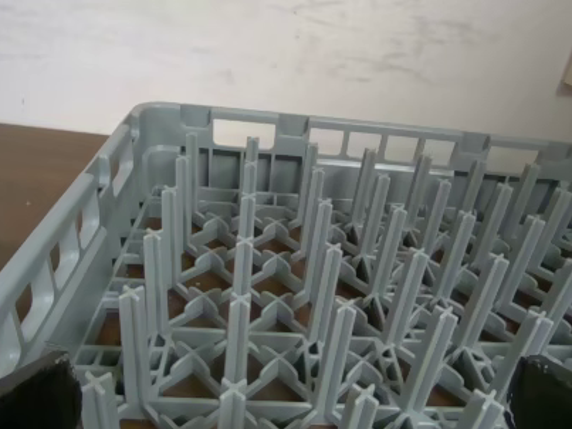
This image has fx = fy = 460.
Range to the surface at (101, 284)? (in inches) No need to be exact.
The camera is 13 inches from the surface at (101, 284).
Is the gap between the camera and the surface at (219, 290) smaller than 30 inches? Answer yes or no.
Yes.
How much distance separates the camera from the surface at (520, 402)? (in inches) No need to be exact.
About 4 inches from the camera.
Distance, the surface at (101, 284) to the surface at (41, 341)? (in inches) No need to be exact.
Somewhere around 3 inches.
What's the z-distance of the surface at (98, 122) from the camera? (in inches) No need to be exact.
It's 24 inches away.
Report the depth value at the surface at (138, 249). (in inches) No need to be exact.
Roughly 16 inches.
